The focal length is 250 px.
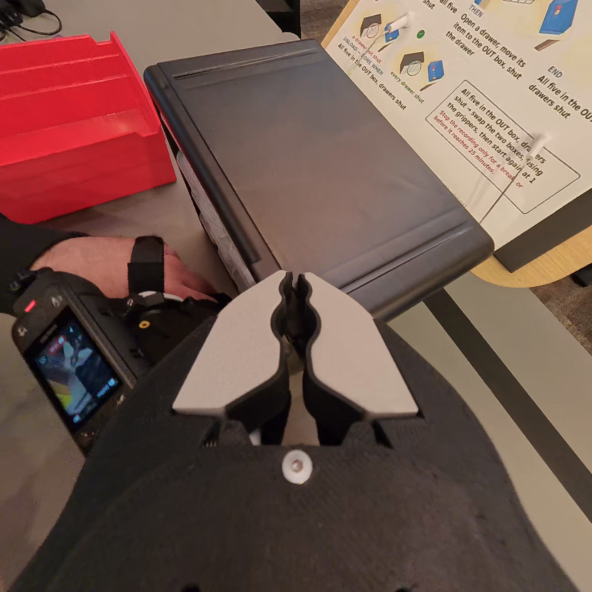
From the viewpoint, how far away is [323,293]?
109mm

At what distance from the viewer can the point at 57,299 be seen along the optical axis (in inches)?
4.89

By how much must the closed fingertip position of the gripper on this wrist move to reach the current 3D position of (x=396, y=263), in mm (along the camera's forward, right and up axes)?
(15, 64, 11)

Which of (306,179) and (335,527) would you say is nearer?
(335,527)

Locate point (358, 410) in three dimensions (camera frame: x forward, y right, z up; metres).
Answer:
(0.064, 0.016, -0.029)

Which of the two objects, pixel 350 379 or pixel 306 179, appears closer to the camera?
pixel 350 379

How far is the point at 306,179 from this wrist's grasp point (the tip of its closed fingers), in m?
0.077

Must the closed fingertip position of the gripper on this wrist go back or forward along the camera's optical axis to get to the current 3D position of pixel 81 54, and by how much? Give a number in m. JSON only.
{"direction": "forward", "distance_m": 0.231}

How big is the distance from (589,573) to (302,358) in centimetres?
47.6

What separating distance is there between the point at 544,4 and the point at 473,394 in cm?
40.4

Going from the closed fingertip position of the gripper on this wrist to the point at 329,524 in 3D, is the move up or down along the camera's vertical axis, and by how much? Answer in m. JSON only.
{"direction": "down", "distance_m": 0.049}

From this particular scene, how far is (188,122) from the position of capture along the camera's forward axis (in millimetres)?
181

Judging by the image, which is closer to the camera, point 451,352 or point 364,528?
point 364,528

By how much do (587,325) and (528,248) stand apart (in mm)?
1655

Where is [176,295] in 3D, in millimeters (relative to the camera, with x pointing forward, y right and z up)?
(199, -96, 0)

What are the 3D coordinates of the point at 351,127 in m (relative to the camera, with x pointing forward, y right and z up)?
(0.198, 0.044, 0.134)

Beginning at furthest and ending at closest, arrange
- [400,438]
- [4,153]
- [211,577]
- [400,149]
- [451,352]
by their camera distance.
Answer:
[4,153] → [451,352] → [400,149] → [400,438] → [211,577]

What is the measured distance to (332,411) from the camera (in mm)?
69

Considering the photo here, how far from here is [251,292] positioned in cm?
10.8

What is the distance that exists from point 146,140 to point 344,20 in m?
0.275

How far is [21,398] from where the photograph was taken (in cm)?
29.1

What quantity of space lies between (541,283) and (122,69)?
2.111ft

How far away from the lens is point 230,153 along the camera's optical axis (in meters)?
0.174

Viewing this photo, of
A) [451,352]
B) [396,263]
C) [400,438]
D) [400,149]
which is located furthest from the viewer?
[451,352]

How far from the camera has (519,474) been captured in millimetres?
323

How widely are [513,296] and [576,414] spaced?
184 mm

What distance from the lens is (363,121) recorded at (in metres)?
0.202
